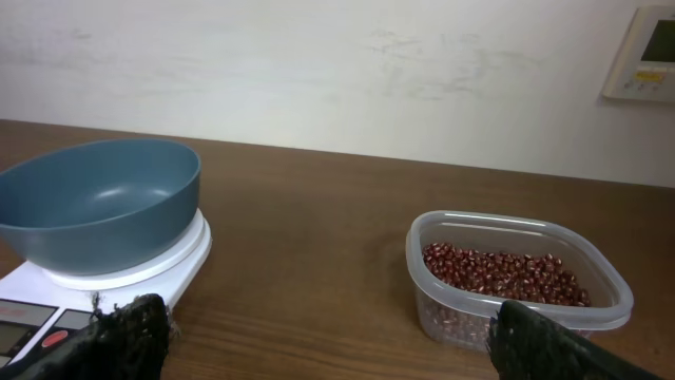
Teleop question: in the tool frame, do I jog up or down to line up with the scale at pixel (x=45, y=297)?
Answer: down
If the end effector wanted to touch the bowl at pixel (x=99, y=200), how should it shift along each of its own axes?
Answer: 10.0 inches left, then 3.6 inches down, then 10.0 inches forward
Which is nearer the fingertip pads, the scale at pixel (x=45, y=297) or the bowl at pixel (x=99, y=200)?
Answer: the scale
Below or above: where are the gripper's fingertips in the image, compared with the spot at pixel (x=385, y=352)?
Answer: above
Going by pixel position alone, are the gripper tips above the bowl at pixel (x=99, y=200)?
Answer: no
